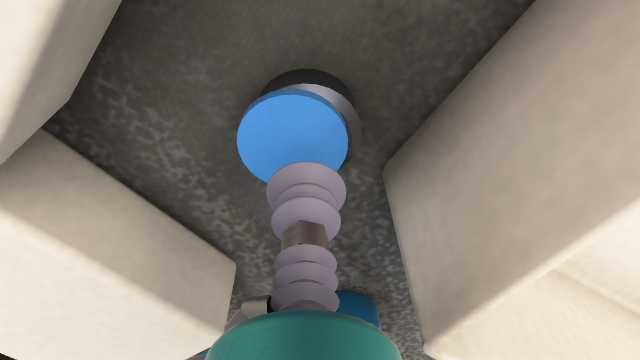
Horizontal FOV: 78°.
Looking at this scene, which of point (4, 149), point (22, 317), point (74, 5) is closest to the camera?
point (74, 5)

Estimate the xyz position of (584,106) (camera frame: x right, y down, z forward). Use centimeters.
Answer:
(6.8, -1.9, 10.3)

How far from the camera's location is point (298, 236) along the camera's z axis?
102mm

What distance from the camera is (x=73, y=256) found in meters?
0.150

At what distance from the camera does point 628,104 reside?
0.093 meters

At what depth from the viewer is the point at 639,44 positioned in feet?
0.319

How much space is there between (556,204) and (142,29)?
0.146 m

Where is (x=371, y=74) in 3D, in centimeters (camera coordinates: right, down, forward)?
(2.0, -4.2, 15.9)

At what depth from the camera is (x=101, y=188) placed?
175 millimetres

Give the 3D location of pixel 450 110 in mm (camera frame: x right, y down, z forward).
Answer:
(51, -27, 155)

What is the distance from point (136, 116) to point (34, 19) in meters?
0.083

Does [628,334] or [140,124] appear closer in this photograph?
[140,124]

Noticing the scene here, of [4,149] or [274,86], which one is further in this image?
[274,86]

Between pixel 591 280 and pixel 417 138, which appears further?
pixel 591 280

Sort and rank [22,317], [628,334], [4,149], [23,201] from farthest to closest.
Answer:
[628,334]
[22,317]
[23,201]
[4,149]

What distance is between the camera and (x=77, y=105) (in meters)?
0.165

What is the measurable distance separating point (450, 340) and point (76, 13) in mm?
139

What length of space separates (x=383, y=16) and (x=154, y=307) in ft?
0.488

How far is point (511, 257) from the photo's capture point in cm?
10.2

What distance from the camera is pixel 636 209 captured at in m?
0.083

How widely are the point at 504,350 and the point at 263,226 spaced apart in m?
0.122

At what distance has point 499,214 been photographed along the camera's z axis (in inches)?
4.40

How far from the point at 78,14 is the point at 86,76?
6.4cm
